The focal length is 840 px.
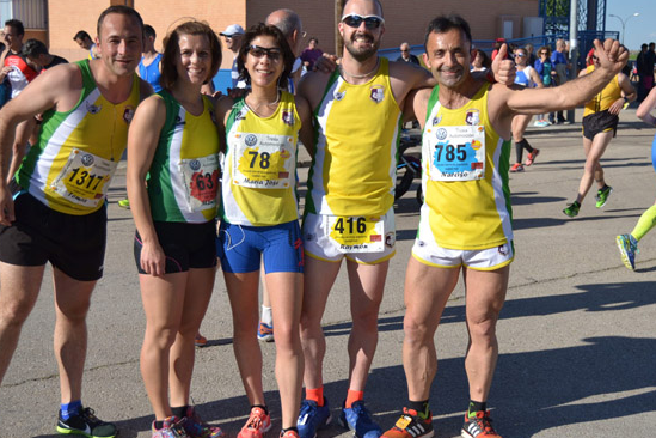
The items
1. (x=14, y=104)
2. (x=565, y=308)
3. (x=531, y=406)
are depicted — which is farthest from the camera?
(x=565, y=308)

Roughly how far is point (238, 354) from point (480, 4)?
94.6 feet

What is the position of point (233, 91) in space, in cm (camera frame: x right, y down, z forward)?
(-49, -66, 439)

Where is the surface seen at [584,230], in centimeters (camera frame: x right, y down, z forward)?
(294, 13, 953)

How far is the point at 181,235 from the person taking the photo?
4.02 m

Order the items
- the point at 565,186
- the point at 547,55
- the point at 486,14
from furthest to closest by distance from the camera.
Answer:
the point at 486,14
the point at 547,55
the point at 565,186

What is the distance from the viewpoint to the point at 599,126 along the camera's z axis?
34.0 ft

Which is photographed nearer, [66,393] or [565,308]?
[66,393]

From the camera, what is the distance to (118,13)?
404 centimetres

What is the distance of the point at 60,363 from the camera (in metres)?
4.35

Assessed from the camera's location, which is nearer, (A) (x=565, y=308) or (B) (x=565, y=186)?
(A) (x=565, y=308)

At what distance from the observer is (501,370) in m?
5.28

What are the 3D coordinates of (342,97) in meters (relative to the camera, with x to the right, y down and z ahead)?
(0.07, -0.60, 4.17)

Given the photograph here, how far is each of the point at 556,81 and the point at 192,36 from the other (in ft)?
71.9

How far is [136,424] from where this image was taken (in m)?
4.49

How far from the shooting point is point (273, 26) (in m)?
4.15

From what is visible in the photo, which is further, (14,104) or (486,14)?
(486,14)

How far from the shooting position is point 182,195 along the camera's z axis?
401cm

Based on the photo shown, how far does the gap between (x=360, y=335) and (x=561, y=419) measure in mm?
1205

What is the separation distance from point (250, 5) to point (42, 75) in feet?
71.4

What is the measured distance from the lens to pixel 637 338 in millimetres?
5868

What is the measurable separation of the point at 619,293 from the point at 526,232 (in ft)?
8.14

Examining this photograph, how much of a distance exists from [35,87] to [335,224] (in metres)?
1.57
